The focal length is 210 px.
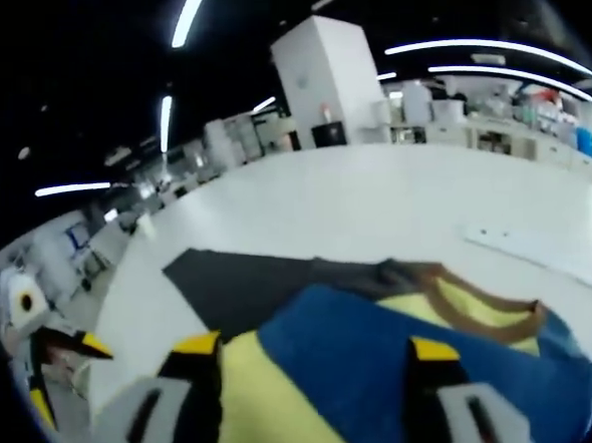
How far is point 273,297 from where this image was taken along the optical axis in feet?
0.724

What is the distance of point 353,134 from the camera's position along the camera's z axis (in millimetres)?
2428

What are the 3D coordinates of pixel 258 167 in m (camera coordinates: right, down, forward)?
(-0.239, -0.341, 1.289)

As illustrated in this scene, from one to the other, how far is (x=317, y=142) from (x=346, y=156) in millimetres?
1897

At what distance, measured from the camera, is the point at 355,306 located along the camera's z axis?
0.171m

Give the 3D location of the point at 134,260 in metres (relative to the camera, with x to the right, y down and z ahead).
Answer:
(-0.520, 0.107, 0.523)

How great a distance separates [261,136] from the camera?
17.988ft

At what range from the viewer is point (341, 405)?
9.7cm

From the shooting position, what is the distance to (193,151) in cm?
493.1

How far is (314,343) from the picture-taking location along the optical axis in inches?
5.89

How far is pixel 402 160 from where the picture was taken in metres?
0.578

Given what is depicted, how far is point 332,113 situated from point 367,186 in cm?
238.3

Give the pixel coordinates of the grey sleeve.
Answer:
(242,283)

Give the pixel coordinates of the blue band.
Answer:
(382, 363)

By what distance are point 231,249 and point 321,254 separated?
0.179 m

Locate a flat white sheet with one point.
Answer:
[543,248]

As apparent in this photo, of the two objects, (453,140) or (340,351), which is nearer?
(340,351)

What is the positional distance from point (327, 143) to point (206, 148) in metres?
3.985

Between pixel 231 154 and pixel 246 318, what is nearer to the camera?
pixel 246 318

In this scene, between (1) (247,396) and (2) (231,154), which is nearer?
(1) (247,396)

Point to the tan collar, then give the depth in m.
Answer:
(473, 303), 0.124 m
